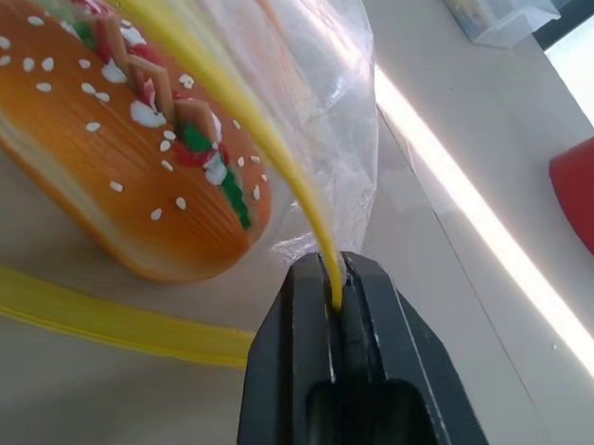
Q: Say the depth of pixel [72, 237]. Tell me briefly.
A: It's 10.0 cm away.
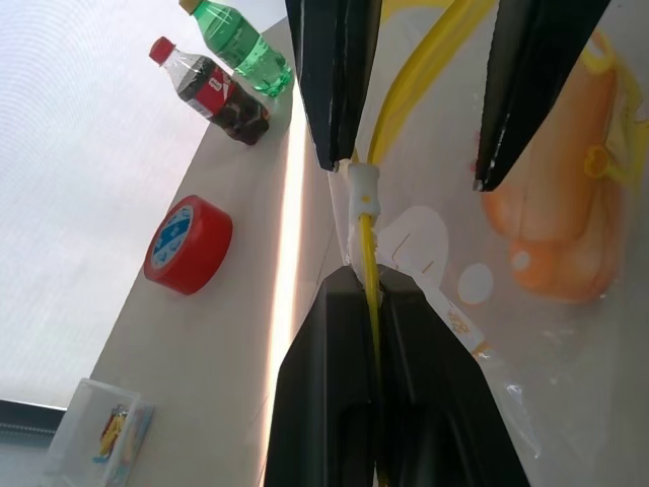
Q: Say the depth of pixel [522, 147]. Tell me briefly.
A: It's 8.3 cm away.
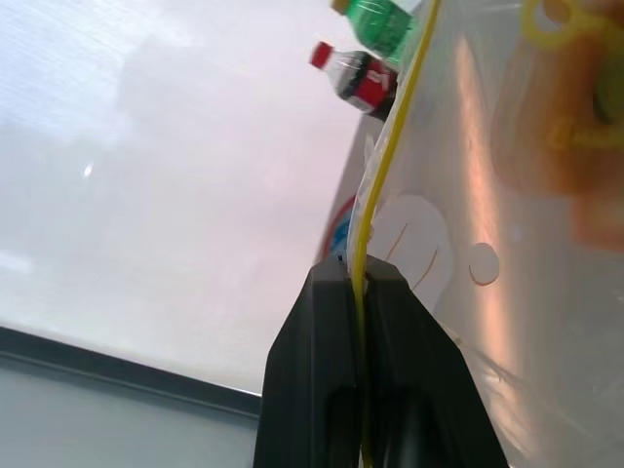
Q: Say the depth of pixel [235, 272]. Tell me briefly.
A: It's 80.4 cm away.
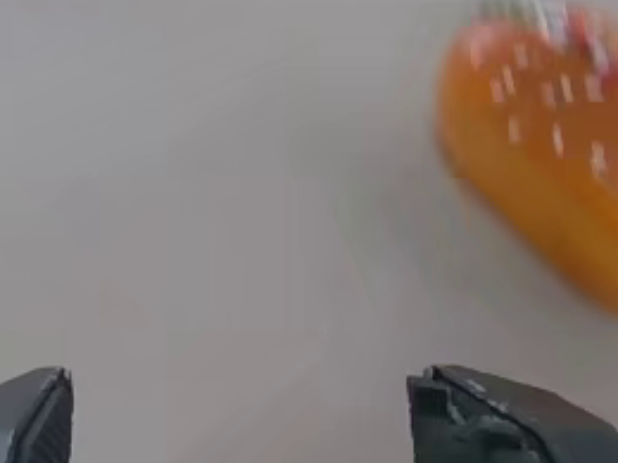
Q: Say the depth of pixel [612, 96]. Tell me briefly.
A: It's 21.1 cm away.
